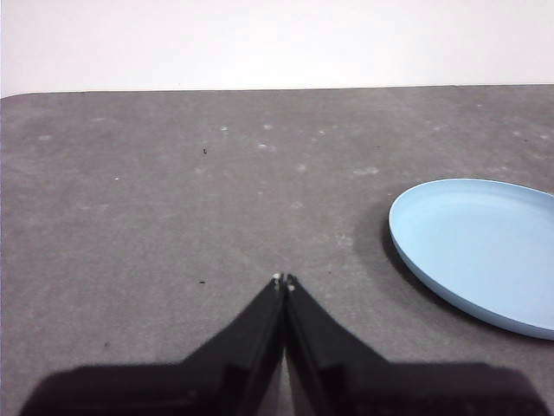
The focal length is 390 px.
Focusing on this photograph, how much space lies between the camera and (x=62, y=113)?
0.610 metres

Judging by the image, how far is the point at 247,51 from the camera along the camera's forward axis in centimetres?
72.3

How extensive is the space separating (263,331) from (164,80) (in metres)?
0.717

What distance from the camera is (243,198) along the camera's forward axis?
1.352 feet

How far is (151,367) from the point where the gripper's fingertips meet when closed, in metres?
0.078

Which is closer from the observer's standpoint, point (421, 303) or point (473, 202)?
point (421, 303)

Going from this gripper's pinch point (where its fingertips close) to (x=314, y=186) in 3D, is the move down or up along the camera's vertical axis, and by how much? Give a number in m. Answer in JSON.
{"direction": "up", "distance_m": 0.051}

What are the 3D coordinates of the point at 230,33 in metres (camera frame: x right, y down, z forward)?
(-0.094, -0.311, 0.701)

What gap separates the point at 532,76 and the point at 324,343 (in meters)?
0.980

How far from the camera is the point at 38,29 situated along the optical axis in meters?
0.645

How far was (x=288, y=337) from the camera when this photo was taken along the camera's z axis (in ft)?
0.353

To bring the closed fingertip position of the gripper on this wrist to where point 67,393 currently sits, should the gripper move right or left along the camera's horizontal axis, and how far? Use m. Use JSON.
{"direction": "left", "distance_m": 0.029}

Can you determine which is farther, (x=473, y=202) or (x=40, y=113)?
(x=40, y=113)

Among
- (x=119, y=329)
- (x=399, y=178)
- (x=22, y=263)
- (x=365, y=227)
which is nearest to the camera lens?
(x=119, y=329)

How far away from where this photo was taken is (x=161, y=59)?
0.704m

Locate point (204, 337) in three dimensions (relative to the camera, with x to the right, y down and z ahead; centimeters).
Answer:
(-5.2, 8.5, 26.1)

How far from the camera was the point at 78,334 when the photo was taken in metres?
0.260

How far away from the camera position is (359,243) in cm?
35.4

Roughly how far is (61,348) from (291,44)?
2.095ft

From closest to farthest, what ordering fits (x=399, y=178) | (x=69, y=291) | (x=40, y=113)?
(x=69, y=291) → (x=399, y=178) → (x=40, y=113)

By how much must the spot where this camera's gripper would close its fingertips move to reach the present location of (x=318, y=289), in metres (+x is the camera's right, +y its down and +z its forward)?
(0.027, 0.036, 0.170)

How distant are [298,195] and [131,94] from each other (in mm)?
447

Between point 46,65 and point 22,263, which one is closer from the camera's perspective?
point 22,263

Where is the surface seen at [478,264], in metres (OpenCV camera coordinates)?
(0.161, 0.046, 0.327)

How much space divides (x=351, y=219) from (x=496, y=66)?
0.652 m

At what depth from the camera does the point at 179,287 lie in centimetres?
30.0

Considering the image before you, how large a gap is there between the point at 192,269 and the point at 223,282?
30 mm
